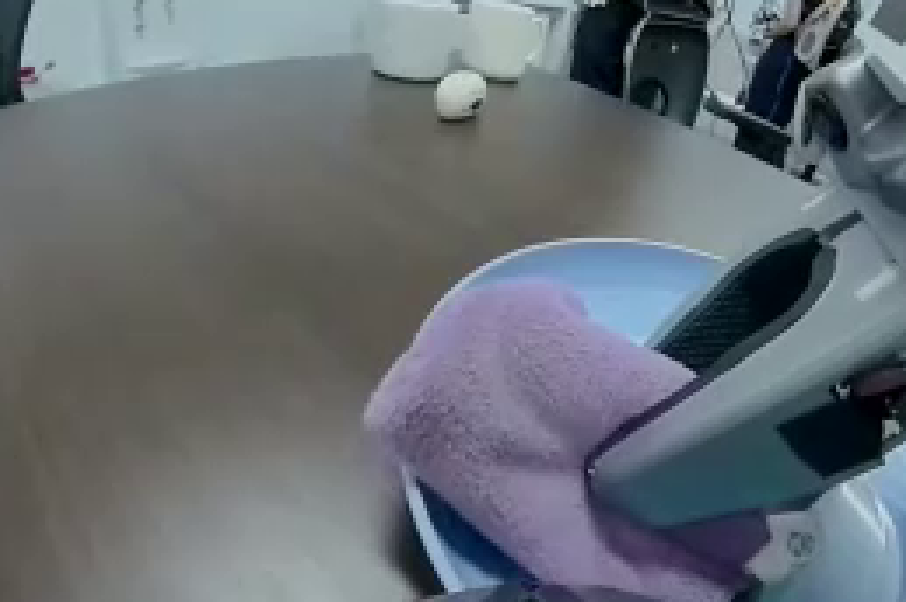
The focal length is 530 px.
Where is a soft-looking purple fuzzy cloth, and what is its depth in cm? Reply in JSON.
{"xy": [512, 386], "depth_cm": 13.8}
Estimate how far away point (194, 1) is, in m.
1.86
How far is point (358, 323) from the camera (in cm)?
23.1
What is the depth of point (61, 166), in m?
0.29
